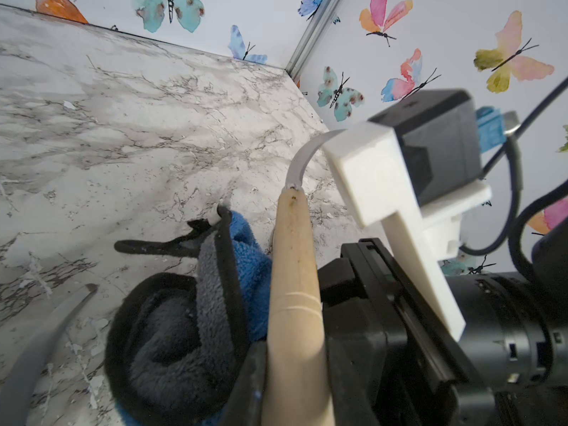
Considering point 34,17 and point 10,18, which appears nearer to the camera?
point 10,18

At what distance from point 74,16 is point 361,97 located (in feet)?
1.904

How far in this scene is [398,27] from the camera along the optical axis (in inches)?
21.37

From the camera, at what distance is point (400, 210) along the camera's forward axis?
0.079 m

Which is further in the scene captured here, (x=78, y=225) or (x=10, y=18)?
(x=10, y=18)

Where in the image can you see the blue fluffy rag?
(251, 265)

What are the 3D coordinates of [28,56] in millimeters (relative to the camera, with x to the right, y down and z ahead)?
(-292, -168, 283)

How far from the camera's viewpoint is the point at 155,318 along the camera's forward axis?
0.109m

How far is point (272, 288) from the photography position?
0.100 meters

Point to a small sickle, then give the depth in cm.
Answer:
[294,280], 9.6 cm

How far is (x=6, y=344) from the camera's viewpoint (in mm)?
166

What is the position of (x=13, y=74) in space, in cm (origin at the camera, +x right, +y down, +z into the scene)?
(-28.9, -13.9, 26.4)

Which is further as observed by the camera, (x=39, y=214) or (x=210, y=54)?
(x=210, y=54)

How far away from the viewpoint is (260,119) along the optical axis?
48.5 cm

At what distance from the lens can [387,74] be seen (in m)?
0.580

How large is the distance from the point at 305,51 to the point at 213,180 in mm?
514

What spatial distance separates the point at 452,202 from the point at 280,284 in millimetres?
68

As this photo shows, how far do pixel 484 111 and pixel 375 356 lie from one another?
0.094m

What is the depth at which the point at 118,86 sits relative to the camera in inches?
13.02
